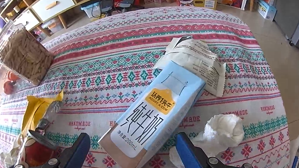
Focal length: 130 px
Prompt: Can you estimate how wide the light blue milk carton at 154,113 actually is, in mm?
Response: It measures about 48 mm.

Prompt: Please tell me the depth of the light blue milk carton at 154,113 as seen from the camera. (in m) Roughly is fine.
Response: Close to 0.12 m.

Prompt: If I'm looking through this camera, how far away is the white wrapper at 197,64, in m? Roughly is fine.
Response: 0.15 m from the camera.

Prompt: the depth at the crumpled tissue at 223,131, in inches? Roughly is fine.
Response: 4 in.

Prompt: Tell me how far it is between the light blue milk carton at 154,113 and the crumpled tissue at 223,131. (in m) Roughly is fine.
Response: Best guess: 0.07 m.

